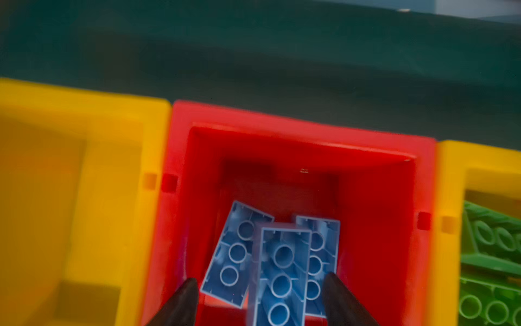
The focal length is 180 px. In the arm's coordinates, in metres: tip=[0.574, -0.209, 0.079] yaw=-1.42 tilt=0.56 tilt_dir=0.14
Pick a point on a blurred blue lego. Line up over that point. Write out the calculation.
Blurred blue lego: at (281, 276)
Going straight down, the gripper lands at: (256, 263)
Error right in the image ≈ 0.015 m
Error up in the image ≈ -0.007 m
Image right, in the arm's axes = (cos(yaw), sin(yaw)) = (cos(-1.42), sin(-1.42)) = (0.150, -0.989)
Image up, in the arm's axes = (-sin(yaw), cos(yaw)) = (0.989, 0.150)
Move = error right × image right + error up × image up = 0.015 × (0.150, -0.989) + (-0.007) × (0.989, 0.150) = (-0.005, -0.016) m
New position = tip + move = (0.574, -0.209) + (-0.005, -0.016) = (0.569, -0.225) m
Distance to move = √((-0.005)² + (-0.016)²) = 0.017 m
Lined up already (within 0.02 m)? 0.017 < 0.02, so yes
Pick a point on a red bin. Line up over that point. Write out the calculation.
Red bin: at (281, 121)
Going straight down, the gripper lands at: (256, 263)
Error right in the image ≈ 0.012 m
Error up in the image ≈ 0.071 m
Image right, in the arm's axes = (cos(yaw), sin(yaw)) = (cos(-1.42), sin(-1.42)) = (0.150, -0.989)
Image up, in the arm's axes = (-sin(yaw), cos(yaw)) = (0.989, 0.150)
Move = error right × image right + error up × image up = 0.012 × (0.150, -0.989) + 0.071 × (0.989, 0.150) = (0.072, -0.001) m
New position = tip + move = (0.574, -0.209) + (0.072, -0.001) = (0.646, -0.210) m
Distance to move = √(0.072² + (-0.001)²) = 0.072 m
Lined up already (within 0.02 m)? 0.072 ≥ 0.02, so no
